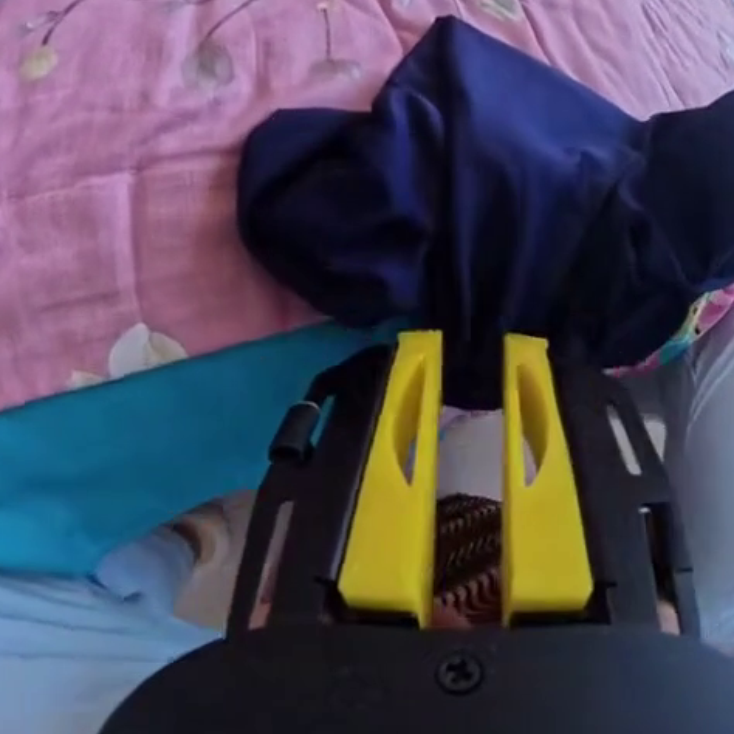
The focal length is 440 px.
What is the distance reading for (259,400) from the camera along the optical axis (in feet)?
0.60

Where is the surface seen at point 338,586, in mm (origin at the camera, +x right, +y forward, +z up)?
(-6, 68, -36)

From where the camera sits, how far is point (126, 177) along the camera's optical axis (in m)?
0.15

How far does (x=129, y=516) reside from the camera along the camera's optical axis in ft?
0.58

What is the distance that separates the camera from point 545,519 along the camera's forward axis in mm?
69

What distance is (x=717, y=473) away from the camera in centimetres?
28.3

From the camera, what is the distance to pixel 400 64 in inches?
7.24

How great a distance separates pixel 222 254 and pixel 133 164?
51 mm

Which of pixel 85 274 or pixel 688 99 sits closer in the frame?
pixel 85 274

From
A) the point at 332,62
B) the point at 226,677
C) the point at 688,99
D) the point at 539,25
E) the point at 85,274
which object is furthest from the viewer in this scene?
the point at 688,99

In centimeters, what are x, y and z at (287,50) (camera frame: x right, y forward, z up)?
(-4.6, 17.2, 14.5)

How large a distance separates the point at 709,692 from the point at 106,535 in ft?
0.71

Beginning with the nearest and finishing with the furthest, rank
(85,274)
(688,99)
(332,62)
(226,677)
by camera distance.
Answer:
(226,677), (85,274), (332,62), (688,99)

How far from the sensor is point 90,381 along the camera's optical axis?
0.15 meters

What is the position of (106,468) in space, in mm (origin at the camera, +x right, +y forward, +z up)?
(-110, 166, -42)

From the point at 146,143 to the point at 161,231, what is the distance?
3.7cm

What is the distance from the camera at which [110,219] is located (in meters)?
0.15

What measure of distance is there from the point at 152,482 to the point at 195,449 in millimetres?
25

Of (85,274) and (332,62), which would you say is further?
(332,62)

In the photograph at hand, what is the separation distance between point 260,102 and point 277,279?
3.08 inches

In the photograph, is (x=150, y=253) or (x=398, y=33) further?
(x=398, y=33)

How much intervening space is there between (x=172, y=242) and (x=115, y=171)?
0.04 meters

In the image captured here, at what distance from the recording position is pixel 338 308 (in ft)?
0.55
